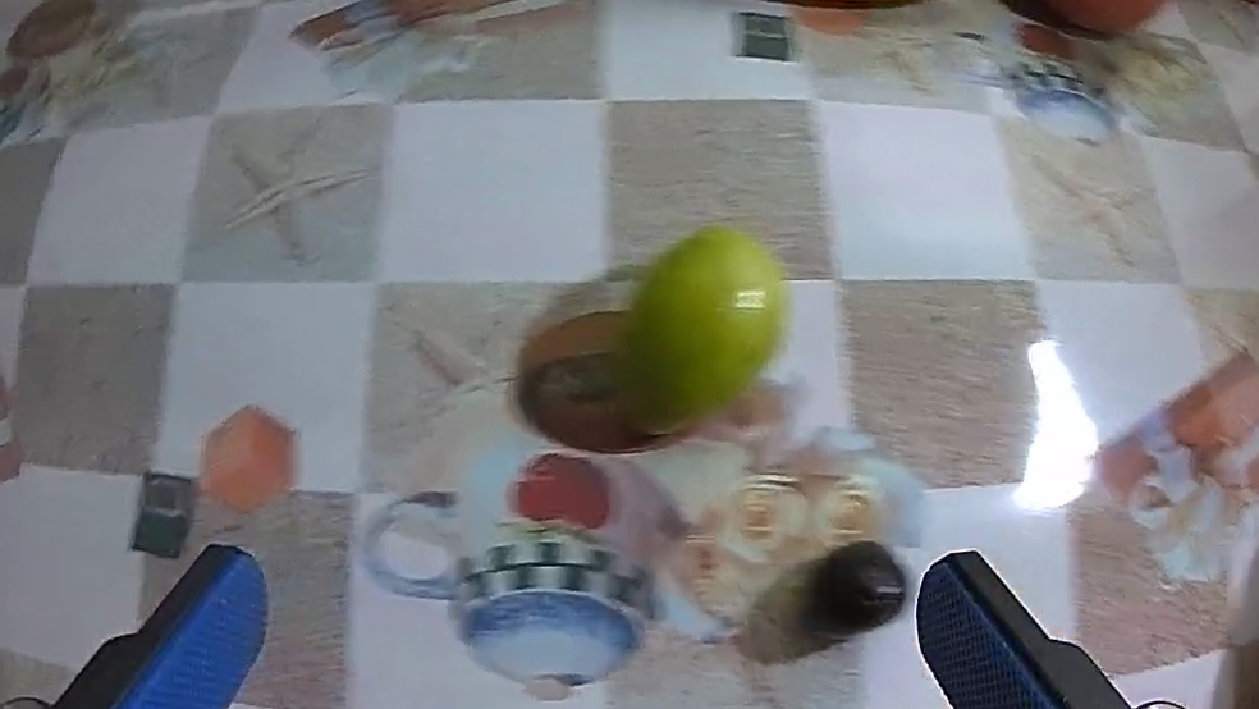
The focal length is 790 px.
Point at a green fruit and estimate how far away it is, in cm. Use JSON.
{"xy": [703, 329], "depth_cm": 18.2}
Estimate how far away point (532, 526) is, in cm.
19.9
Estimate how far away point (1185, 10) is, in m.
0.27
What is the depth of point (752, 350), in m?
0.18
